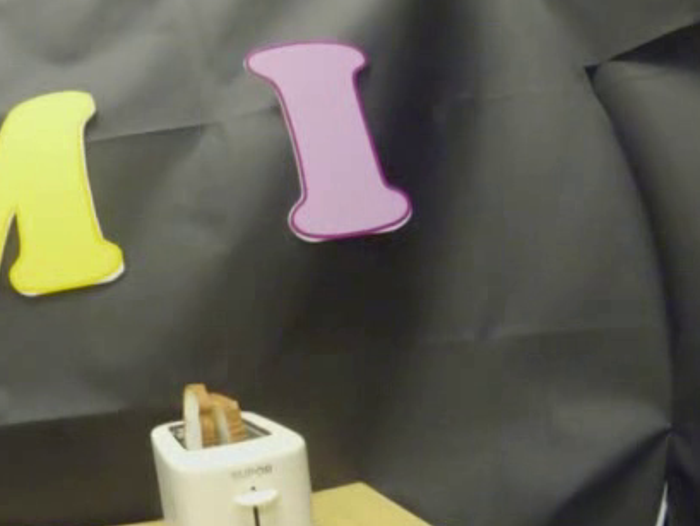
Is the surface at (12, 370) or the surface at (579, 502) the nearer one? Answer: surface at (12, 370)
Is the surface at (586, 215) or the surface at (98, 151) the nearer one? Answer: surface at (98, 151)
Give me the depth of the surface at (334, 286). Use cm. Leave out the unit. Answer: 77.8
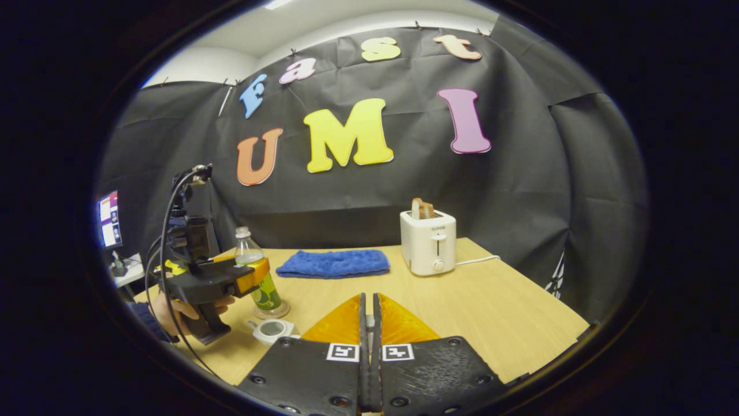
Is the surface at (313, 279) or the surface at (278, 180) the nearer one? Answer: surface at (313, 279)
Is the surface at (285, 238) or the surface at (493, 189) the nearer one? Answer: surface at (493, 189)
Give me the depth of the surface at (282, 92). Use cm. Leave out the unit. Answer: 74.7
